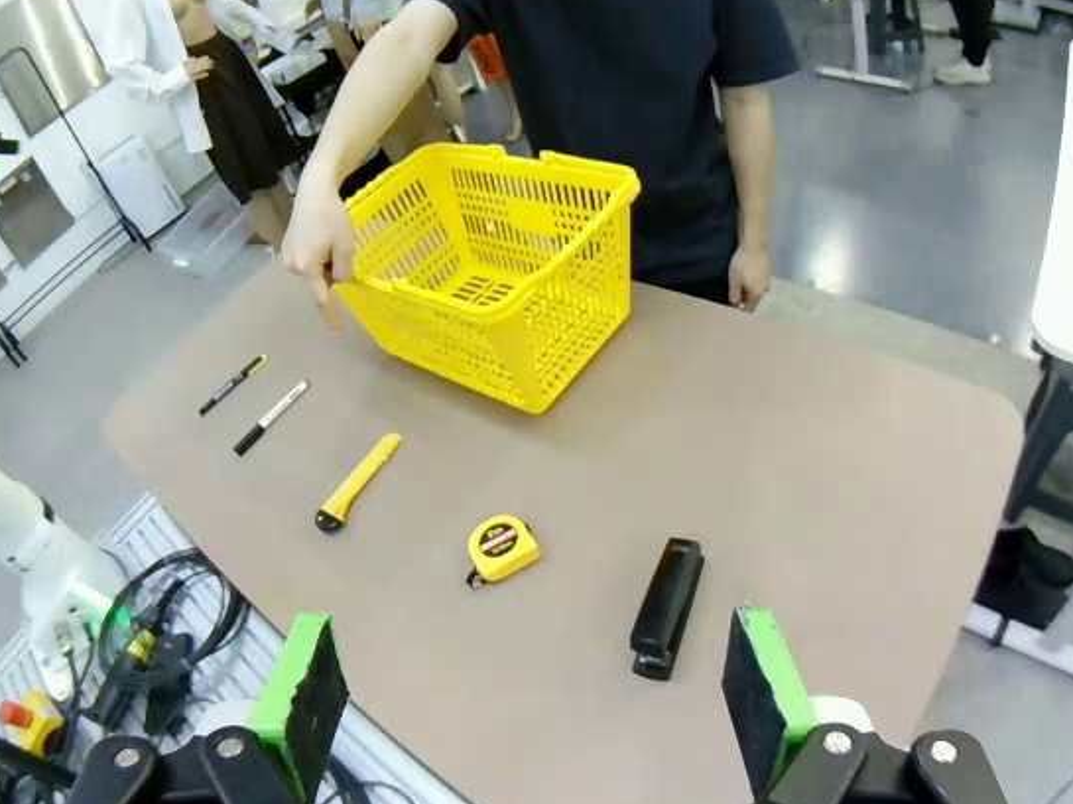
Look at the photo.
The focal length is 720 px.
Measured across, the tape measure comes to 5.9 cm.
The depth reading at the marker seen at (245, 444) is 89.3 cm.
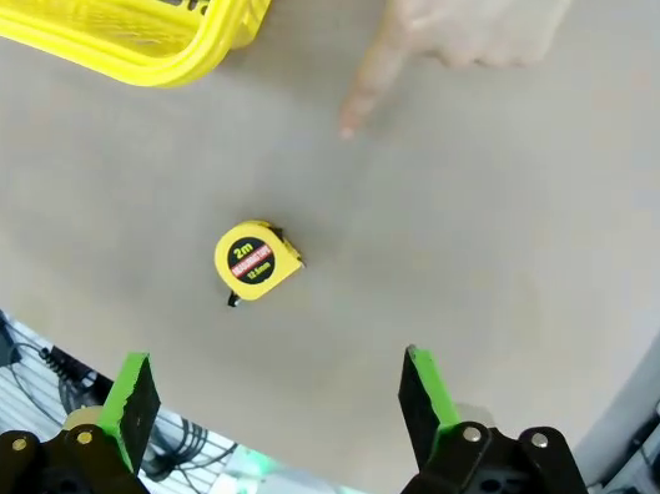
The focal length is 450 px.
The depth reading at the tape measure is 35.5 cm.
